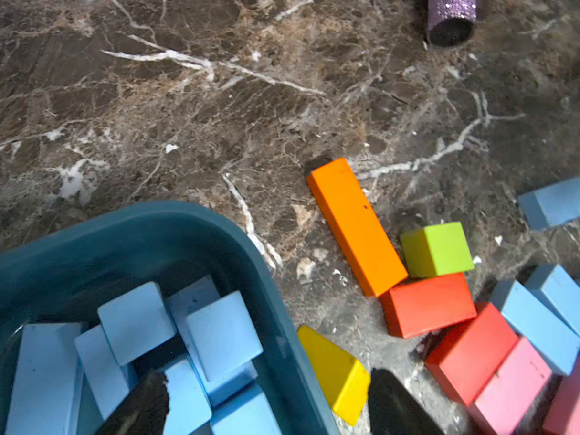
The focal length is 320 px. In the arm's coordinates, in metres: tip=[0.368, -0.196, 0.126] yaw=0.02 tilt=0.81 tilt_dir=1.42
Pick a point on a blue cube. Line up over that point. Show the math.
Blue cube: at (138, 326)
Spot straight below the gripper: (240, 358)
Error right in the image: about -0.051 m
Error up in the image: about 0.014 m
Image right, in the arm's axes = (cos(yaw), sin(yaw)) = (cos(0.02), sin(0.02)) = (1.000, 0.020)
Image up, in the arm's axes = (-sin(yaw), cos(yaw)) = (-0.020, 1.000)
Move = error right * image right + error up * image up = -0.051 * (1.000, 0.020) + 0.014 * (-0.020, 1.000) = (-0.051, 0.013) m
Goal = tip + move = (0.368, -0.196) + (-0.051, 0.013) = (0.317, -0.183) m
Length of the move = sqrt((-0.051)^2 + 0.013^2) = 0.053 m
Lined up before the move (within 0.02 m)? 0.053 >= 0.02, so no
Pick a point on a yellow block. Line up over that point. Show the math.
Yellow block: at (342, 374)
Spot straight below the gripper: (240, 358)
Error right in the image: about 0.060 m
Error up in the image: about -0.011 m
Image right, in the arm's axes = (cos(yaw), sin(yaw)) = (cos(0.02), sin(0.02)) = (1.000, 0.020)
Image up, in the arm's axes = (-sin(yaw), cos(yaw)) = (-0.020, 1.000)
Move = error right * image right + error up * image up = 0.060 * (1.000, 0.020) + (-0.011) * (-0.020, 1.000) = (0.060, -0.010) m
Goal = tip + move = (0.368, -0.196) + (0.060, -0.010) = (0.428, -0.206) m
Length of the move = sqrt(0.060^2 + (-0.010)^2) = 0.061 m
Lined up before the move (within 0.02 m)? 0.061 >= 0.02, so no
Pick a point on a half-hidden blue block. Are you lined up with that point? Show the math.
Half-hidden blue block: at (564, 201)
Spot straight below the gripper: (240, 358)
Error right in the image: about 0.265 m
Error up in the image: about 0.099 m
Image right, in the arm's axes = (cos(yaw), sin(yaw)) = (cos(0.02), sin(0.02)) = (1.000, 0.020)
Image up, in the arm's axes = (-sin(yaw), cos(yaw)) = (-0.020, 1.000)
Move = error right * image right + error up * image up = 0.265 * (1.000, 0.020) + 0.099 * (-0.020, 1.000) = (0.263, 0.104) m
Goal = tip + move = (0.368, -0.196) + (0.263, 0.104) = (0.631, -0.092) m
Length of the move = sqrt(0.263^2 + 0.104^2) = 0.283 m
Lined up (within 0.02 m)? 0.283 >= 0.02, so no
